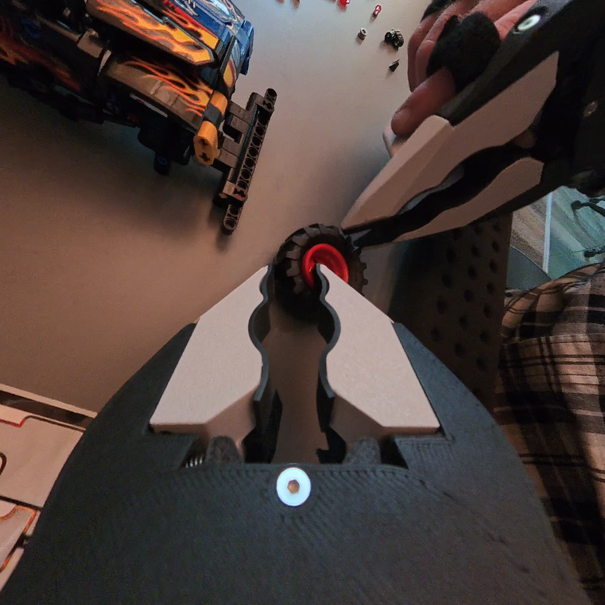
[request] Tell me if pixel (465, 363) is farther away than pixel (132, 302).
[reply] Yes.
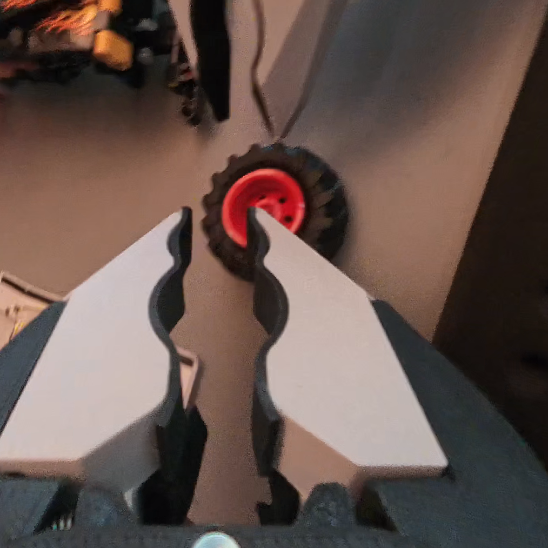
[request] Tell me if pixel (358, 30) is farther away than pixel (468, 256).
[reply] Yes.
